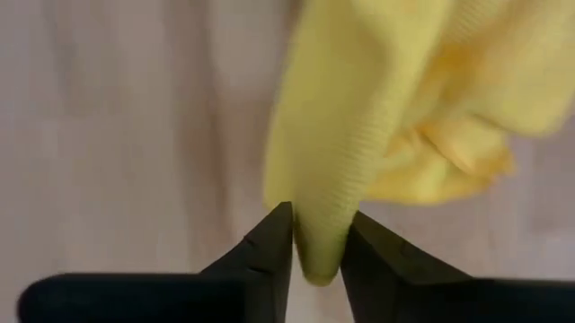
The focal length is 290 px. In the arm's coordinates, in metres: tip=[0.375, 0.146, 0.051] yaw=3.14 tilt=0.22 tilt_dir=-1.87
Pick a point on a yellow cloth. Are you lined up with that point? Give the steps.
Yellow cloth: at (406, 73)
Spot straight below the gripper: (318, 212)
Error right in the picture ≈ 0.028 m
Error up in the picture ≈ 0.050 m
Picture right, in the arm's axes = (cos(yaw), sin(yaw)) = (cos(3.14), sin(3.14)) = (-1.000, 0.002)
Picture up, in the arm's axes = (-sin(yaw), cos(yaw)) = (-0.002, -1.000)
Move = error right × picture right + error up × picture up = 0.028 × (-1.000, 0.002) + 0.050 × (-0.002, -1.000) = (-0.028, -0.050) m
Goal = tip + move = (0.375, 0.146) + (-0.028, -0.050) = (0.347, 0.096) m
Distance to move = √((-0.028)² + (-0.050)²) = 0.057 m
Lined up (within 0.02 m)? 0.057 ≥ 0.02, so no
